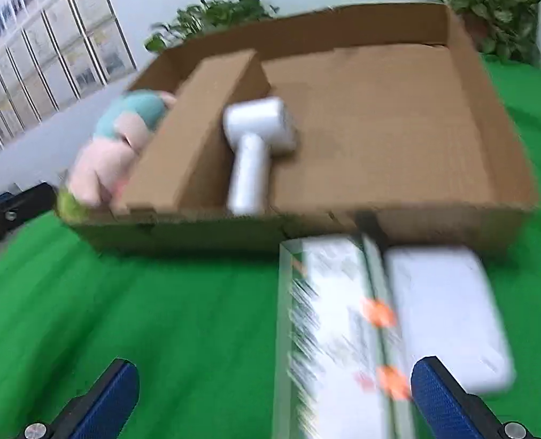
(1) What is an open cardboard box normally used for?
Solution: holding or carrying things
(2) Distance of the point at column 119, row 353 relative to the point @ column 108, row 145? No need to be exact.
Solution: 0.22 m.
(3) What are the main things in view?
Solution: open cardboard box, white packages, plush-like item, green cloth, plants
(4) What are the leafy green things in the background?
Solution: plants
